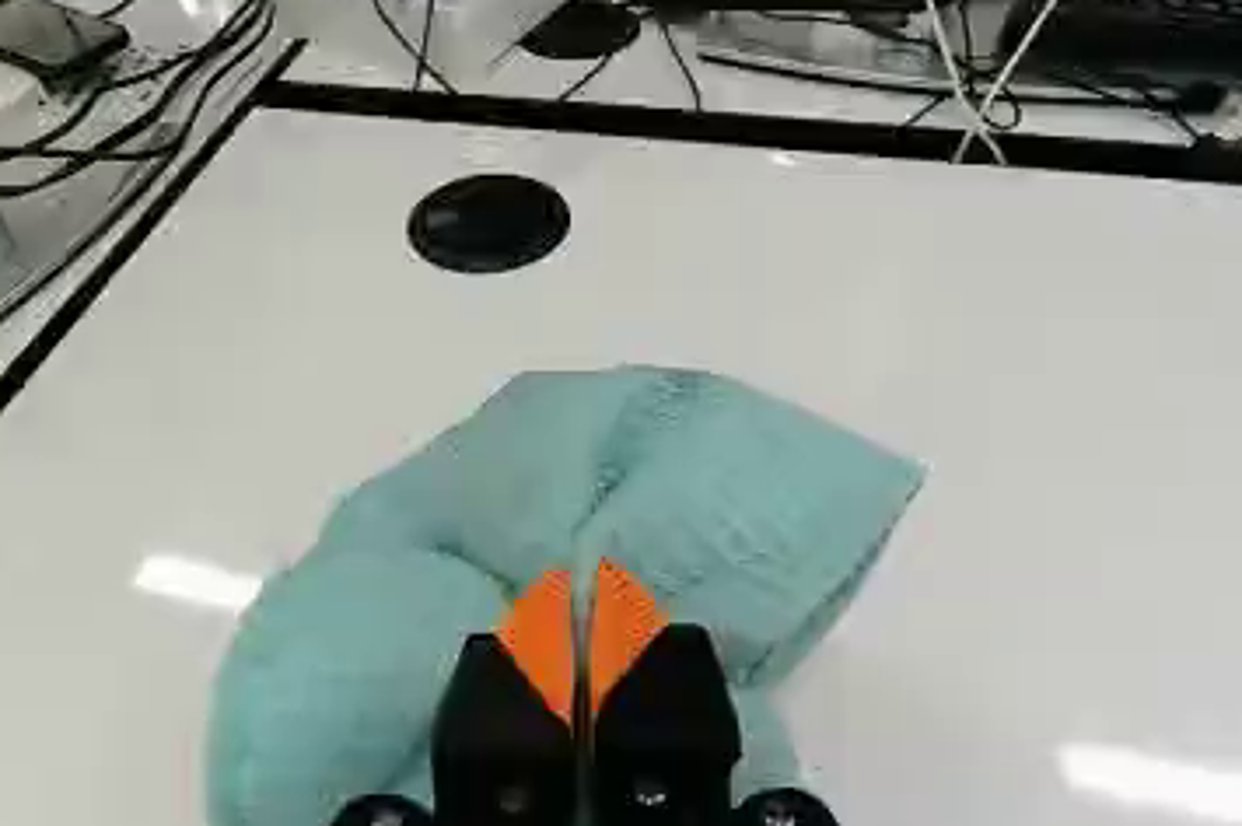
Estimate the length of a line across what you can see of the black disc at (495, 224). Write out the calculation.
Actual size: about 8.5 cm
Endpoints: (411, 224), (568, 224)
Size in pixels = 568 - 411 = 157 px
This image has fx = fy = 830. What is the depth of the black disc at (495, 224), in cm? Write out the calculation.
Depth = focal length * actual size / size in pixels = 830 * 8.5 / 157 = 44.9 cm
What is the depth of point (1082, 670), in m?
0.285
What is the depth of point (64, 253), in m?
0.507
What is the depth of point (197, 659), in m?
0.295
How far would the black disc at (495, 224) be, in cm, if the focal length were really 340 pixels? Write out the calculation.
Depth = focal length * actual size / size in pixels = 340 * 8.5 / 157 = 18.4 cm
